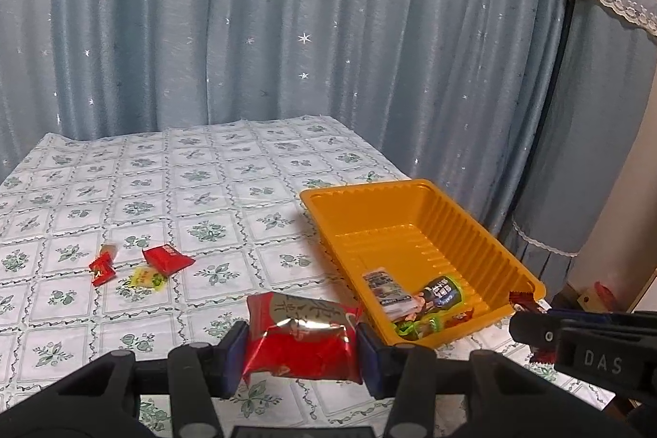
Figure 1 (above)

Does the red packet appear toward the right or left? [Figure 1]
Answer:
Left
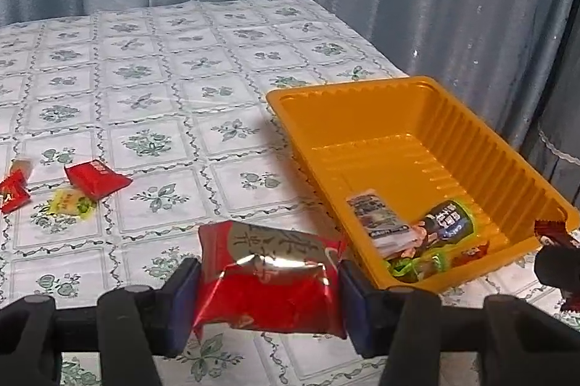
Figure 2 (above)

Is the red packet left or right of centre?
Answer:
Left
